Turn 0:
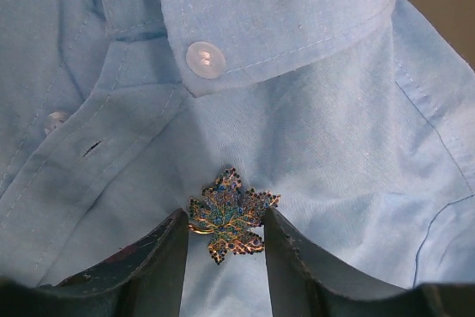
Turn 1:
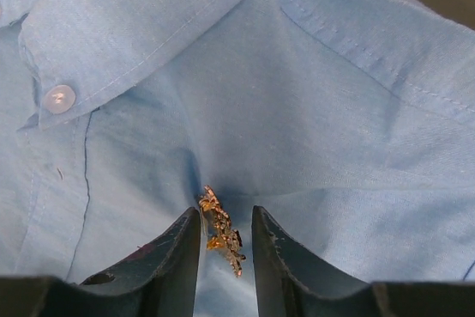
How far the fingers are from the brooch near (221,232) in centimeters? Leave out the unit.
0.9

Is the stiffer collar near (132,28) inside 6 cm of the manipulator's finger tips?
No

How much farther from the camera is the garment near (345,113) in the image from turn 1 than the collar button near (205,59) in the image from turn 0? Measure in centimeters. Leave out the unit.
2.1

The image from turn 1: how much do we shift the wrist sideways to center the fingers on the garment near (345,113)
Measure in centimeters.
right 4.4

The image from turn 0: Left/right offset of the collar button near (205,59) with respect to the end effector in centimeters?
left 0.5

